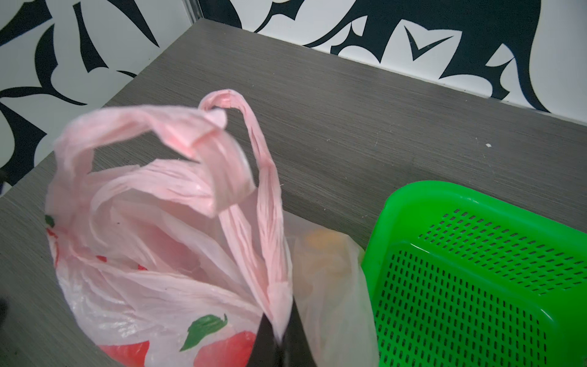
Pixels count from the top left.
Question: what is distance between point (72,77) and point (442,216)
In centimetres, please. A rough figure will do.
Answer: That's roughly 71 cm.

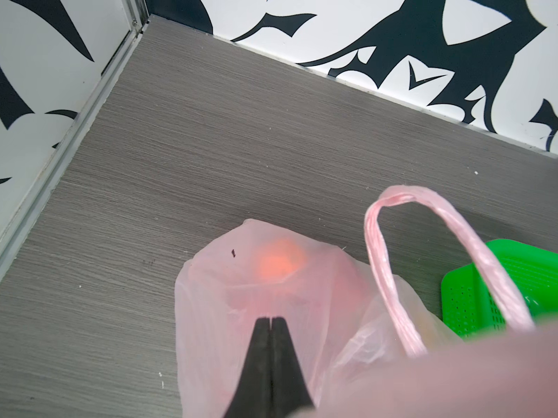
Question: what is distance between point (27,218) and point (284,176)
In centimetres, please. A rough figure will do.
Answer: That's roughly 38 cm.

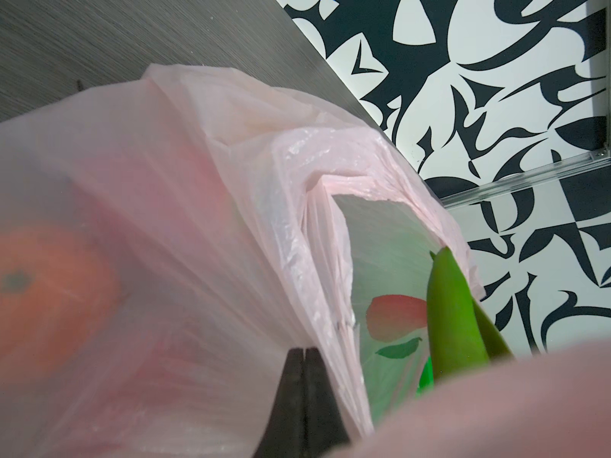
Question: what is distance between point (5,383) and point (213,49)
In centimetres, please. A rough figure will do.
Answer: That's roughly 32 cm.

